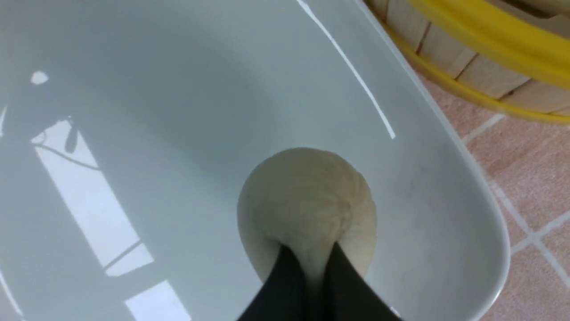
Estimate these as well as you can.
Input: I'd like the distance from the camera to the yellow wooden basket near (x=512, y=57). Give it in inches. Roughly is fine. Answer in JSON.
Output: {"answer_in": 5}
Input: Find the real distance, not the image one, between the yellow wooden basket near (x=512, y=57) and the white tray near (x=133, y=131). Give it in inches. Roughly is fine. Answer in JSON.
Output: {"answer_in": 7}
